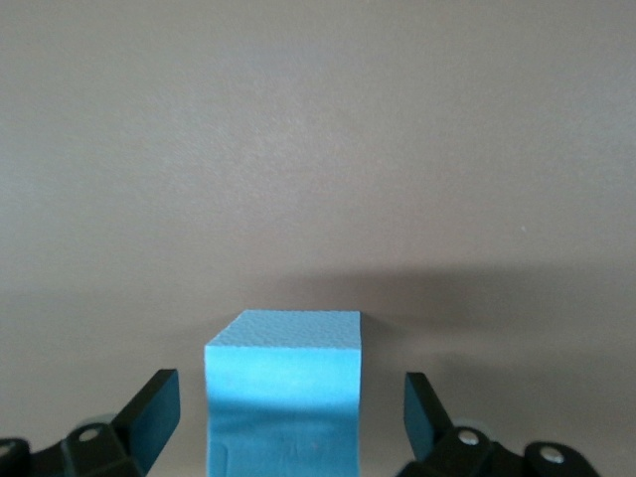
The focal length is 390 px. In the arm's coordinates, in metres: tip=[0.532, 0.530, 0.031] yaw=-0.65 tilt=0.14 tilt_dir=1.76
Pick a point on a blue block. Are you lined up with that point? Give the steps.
Blue block: pixel (283, 348)
Spot straight below the gripper: (295, 380)
Gap right in the picture ≈ 0.000 m
Gap up in the picture ≈ 0.021 m
Picture right, in the arm's axes = (cos(yaw), sin(yaw)) = (cos(-0.65), sin(-0.65)) = (0.796, -0.605)
Picture up, in the arm's axes = (-sin(yaw), cos(yaw)) = (0.605, 0.796)
Move = gap right × picture right + gap up × picture up = 0.000 × (0.796, -0.605) + 0.021 × (0.605, 0.796) = (0.013, 0.017) m
New position = tip + move = (0.532, 0.530) + (0.013, 0.017) = (0.545, 0.547) m
Distance to move = √(0.013² + 0.017²) = 0.021 m
Lined up (within 0.02 m)? 0.021 ≥ 0.02, so no
